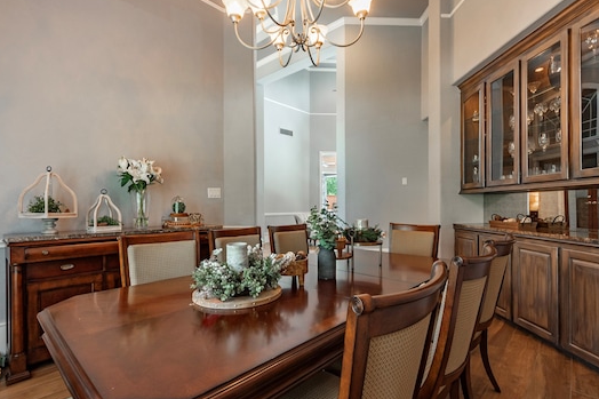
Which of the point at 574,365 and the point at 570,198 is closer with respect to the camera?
the point at 574,365

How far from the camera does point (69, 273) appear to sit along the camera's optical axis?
89.0 inches

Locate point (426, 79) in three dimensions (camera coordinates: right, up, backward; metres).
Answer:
(1.89, 1.78, -4.99)

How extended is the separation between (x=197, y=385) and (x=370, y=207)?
4.70 metres

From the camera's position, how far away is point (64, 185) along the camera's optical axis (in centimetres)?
252

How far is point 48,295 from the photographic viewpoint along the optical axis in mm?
2181

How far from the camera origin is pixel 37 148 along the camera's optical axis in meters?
2.56

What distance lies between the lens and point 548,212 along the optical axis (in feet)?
10.4

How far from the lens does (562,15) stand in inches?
99.4

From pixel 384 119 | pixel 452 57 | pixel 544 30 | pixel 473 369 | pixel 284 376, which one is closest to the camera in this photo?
pixel 284 376

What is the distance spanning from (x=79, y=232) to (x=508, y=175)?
149 inches

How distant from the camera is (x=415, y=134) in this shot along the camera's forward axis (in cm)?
512

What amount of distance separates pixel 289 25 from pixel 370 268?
6.16ft

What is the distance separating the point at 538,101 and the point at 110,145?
3752mm

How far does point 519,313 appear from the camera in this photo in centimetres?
275

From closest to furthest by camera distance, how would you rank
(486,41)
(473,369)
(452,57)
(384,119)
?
(473,369)
(486,41)
(452,57)
(384,119)

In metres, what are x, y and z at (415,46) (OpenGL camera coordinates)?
(1.78, 2.35, -5.18)

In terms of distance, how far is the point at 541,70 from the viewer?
282 cm

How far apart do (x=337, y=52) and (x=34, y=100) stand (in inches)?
170

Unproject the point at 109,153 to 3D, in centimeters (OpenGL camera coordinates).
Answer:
(-169, 40, -296)

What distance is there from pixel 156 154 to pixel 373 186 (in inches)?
127

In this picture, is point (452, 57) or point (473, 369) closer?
point (473, 369)

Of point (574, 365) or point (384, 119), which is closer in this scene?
point (574, 365)
